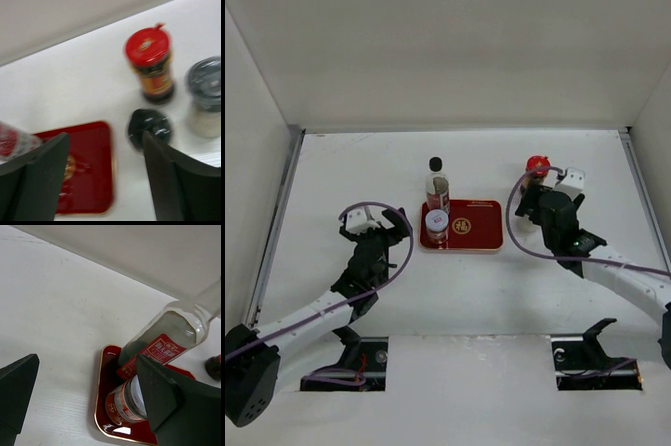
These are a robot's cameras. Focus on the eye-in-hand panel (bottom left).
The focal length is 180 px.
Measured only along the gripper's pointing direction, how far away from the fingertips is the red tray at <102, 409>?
1.2cm
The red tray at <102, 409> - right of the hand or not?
yes
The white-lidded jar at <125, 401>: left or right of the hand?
right
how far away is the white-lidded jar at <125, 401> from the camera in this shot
24.7cm
